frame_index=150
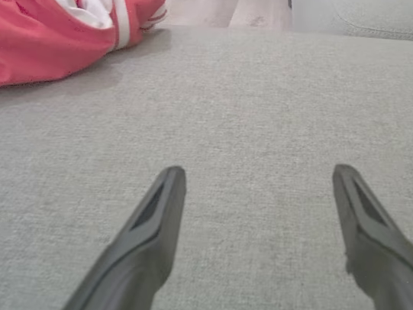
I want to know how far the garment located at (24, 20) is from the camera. 29.3 centimeters
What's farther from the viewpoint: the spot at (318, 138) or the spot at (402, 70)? The spot at (402, 70)
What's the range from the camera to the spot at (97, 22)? 30.2 centimeters
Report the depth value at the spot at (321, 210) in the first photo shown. 19.5 centimeters
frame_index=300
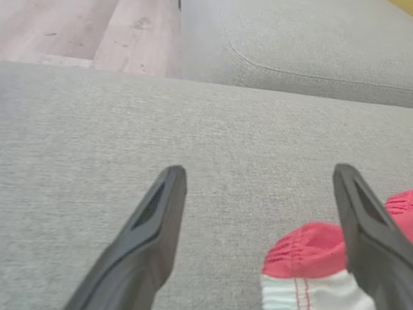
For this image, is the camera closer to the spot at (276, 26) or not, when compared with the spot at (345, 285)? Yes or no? No
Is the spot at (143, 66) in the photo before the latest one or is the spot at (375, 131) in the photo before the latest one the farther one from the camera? The spot at (143, 66) in the photo before the latest one
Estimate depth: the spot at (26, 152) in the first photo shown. 24.6 centimeters
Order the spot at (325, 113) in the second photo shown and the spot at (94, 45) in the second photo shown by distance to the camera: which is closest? The spot at (325, 113) in the second photo shown
